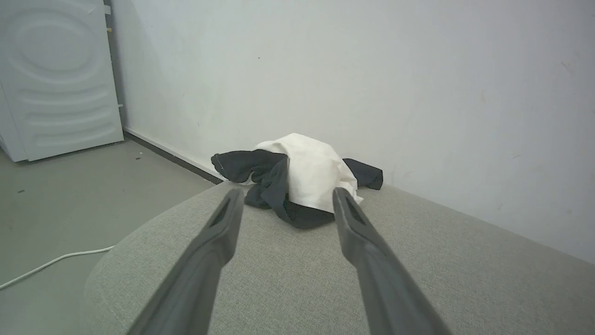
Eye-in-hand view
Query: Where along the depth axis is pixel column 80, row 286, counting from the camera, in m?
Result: 0.553 meters
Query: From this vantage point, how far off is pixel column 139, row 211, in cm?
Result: 84.0 centimeters
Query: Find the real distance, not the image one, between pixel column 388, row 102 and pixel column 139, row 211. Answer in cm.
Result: 92.2 centimeters
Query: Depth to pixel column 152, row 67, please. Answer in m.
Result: 1.023 meters
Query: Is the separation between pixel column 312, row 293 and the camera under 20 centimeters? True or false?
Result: False
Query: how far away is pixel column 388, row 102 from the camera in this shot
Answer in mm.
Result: 600 millimeters
